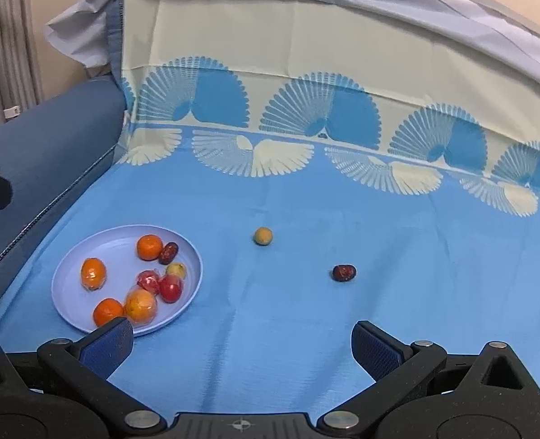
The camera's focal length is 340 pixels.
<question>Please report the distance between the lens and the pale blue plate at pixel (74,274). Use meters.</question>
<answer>0.396 m</answer>
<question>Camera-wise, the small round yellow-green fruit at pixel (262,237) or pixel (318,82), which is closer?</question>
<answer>the small round yellow-green fruit at pixel (262,237)</answer>
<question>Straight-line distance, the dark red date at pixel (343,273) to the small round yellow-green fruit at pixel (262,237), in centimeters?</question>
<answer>13.1 cm</answer>
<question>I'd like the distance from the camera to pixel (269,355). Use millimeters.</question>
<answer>339 mm</answer>
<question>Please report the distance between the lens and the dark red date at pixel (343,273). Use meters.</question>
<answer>0.437 m</answer>
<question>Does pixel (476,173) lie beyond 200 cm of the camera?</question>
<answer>no</answer>
